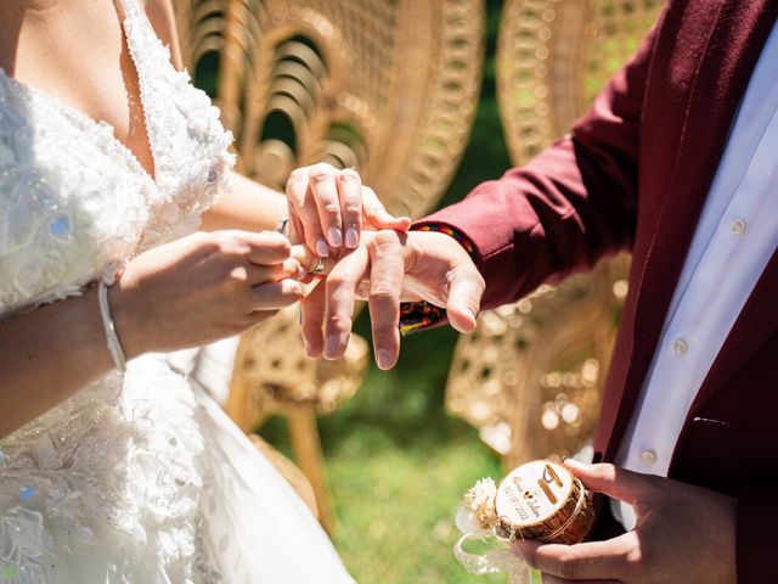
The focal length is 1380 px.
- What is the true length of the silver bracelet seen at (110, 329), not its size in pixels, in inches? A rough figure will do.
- 2 inches.
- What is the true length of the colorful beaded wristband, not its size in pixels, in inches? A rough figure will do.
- 3 inches.
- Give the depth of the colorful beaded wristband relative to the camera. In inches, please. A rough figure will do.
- 38 inches.
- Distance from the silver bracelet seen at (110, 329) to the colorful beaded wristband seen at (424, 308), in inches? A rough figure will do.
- 10 inches.
